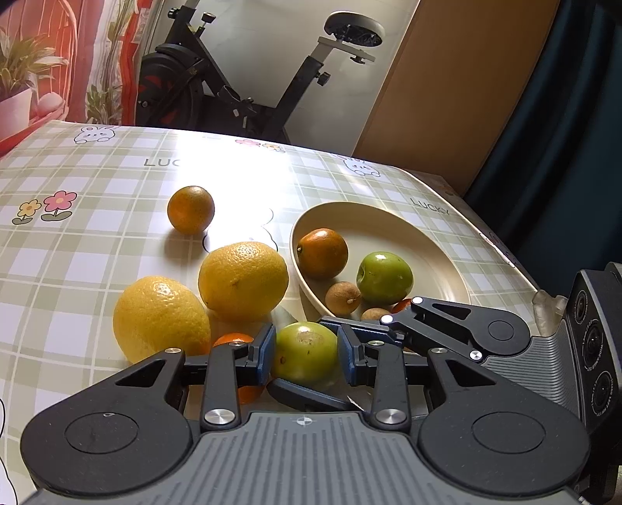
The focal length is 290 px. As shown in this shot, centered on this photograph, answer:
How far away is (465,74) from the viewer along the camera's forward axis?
0.48 meters

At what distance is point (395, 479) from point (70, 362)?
0.640 feet

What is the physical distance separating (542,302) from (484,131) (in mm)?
443

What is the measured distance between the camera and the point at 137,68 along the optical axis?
78.8 centimetres

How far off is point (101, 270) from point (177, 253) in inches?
2.68

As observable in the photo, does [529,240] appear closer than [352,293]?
No

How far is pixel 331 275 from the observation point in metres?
0.24

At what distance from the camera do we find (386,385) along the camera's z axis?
7.5 cm

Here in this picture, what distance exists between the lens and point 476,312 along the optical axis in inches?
6.46

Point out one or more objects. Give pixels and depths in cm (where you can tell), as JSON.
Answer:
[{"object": "cream bowl", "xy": [436, 251], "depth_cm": 32.0}, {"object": "exercise bike", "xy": [217, 79], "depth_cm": 90.0}, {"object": "tangerine", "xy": [233, 340]}, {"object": "green fruit", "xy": [304, 357], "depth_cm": 14.6}]

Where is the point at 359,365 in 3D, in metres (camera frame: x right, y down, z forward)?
(0.021, 0.038, 0.102)

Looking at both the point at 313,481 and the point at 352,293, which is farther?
the point at 352,293

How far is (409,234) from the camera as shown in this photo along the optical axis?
33.2 cm

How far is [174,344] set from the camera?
13.1 centimetres

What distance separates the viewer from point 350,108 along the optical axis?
3.959 ft

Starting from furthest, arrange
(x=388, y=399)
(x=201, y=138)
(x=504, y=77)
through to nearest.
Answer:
(x=504, y=77), (x=201, y=138), (x=388, y=399)

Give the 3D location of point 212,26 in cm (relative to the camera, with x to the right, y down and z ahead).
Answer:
(-42.7, -110.2, 97.3)

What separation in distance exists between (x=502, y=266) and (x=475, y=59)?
47.2 centimetres
